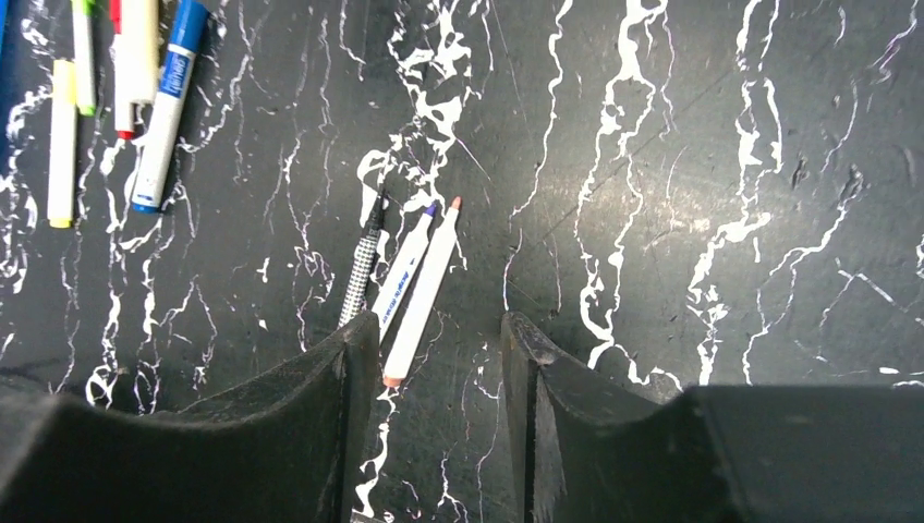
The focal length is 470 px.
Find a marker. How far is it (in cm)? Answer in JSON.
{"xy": [415, 318], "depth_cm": 26.3}
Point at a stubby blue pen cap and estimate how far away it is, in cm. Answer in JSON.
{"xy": [191, 21], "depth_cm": 30.4}
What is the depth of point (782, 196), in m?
0.218
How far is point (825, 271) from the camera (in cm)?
21.3
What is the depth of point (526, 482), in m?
0.101
